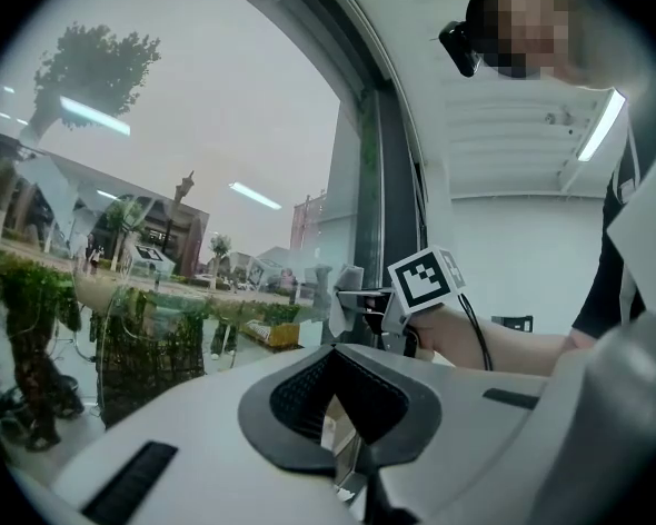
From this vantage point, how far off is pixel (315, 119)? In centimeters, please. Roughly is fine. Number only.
60
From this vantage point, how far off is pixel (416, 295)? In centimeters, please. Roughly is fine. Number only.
19
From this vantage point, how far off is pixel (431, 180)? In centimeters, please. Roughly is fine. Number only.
137
